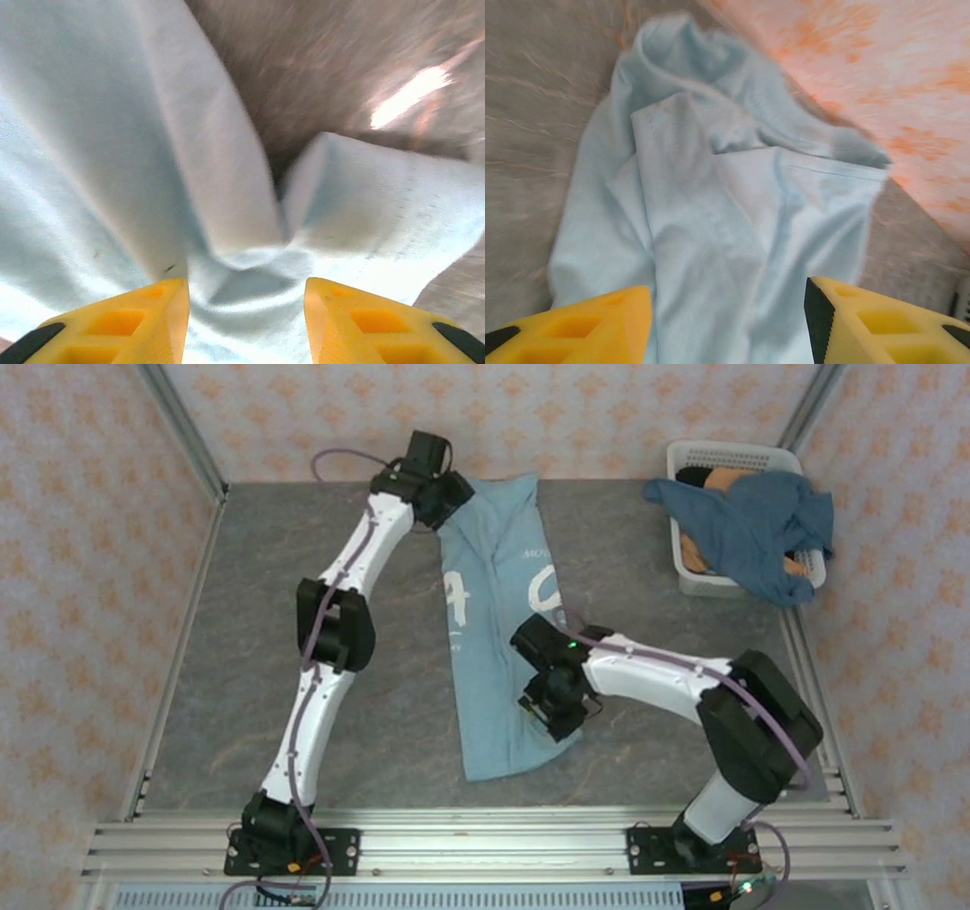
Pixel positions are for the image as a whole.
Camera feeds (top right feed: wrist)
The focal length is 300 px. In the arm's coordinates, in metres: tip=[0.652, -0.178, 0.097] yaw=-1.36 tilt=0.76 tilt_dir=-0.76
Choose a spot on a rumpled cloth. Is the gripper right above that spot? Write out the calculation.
Rumpled cloth: pixel (712, 197)
Going straight down, the gripper lands at: (639, 246)
Error right in the image ≈ 0.038 m
Error up in the image ≈ 0.024 m
Image right, in the arm's axes = (cos(yaw), sin(yaw)) = (cos(-1.36), sin(-1.36)) = (0.209, -0.978)
Image up, in the arm's axes = (-sin(yaw), cos(yaw)) = (0.978, 0.209)
Move = error right × image right + error up × image up = 0.038 × (0.209, -0.978) + 0.024 × (0.978, 0.209) = (0.031, -0.032) m
Goal = tip + move = (0.652, -0.178) + (0.031, -0.032) = (0.683, -0.210) m
Length of the move = √(0.031² + (-0.032)²) = 0.045 m
Lined up (within 0.02 m)? 0.045 ≥ 0.02, so no
